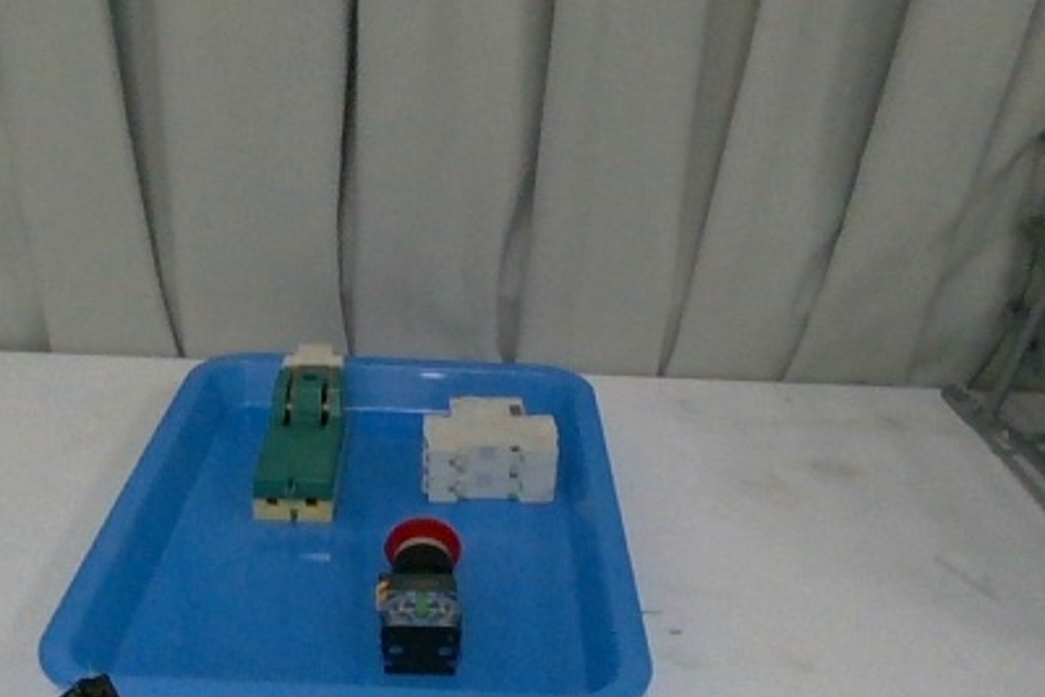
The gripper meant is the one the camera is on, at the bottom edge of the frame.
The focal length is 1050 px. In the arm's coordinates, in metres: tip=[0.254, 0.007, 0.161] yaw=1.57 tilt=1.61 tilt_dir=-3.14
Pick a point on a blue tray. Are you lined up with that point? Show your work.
Blue tray: pixel (163, 617)
Where the gripper would land if it went straight down: below the picture
Error right in the picture ≈ -0.133 m
Error up in the picture ≈ 0.338 m
Picture right, in the arm's axes = (cos(yaw), sin(yaw)) = (cos(1.57), sin(1.57)) = (0.001, 1.000)
Picture up, in the arm's axes = (-sin(yaw), cos(yaw)) = (-1.000, 0.001)
Move = error right × picture right + error up × picture up = -0.133 × (0.001, 1.000) + 0.338 × (-1.000, 0.001) = (-0.338, -0.133) m
Target = tip + move = (0.254, 0.007) + (-0.338, -0.133) = (-0.084, -0.126) m
Distance to move = √((-0.338)² + (-0.133)²) = 0.363 m
Lined up (within 0.02 m)? 0.363 ≥ 0.02, so no
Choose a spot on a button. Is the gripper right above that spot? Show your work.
Button: pixel (424, 599)
Where the gripper would land if it went straight down: below the picture
Error right in the picture ≈ -0.006 m
Error up in the picture ≈ 0.314 m
Picture right, in the arm's axes = (cos(yaw), sin(yaw)) = (cos(1.57), sin(1.57)) = (0.001, 1.000)
Picture up, in the arm's axes = (-sin(yaw), cos(yaw)) = (-1.000, 0.001)
Move = error right × picture right + error up × picture up = -0.006 × (0.001, 1.000) + 0.314 × (-1.000, 0.001) = (-0.314, -0.006) m
Target = tip + move = (0.254, 0.007) + (-0.314, -0.006) = (-0.060, 0.001) m
Distance to move = √((-0.314)² + (-0.006)²) = 0.314 m
Lined up (within 0.02 m)? 0.314 ≥ 0.02, so no
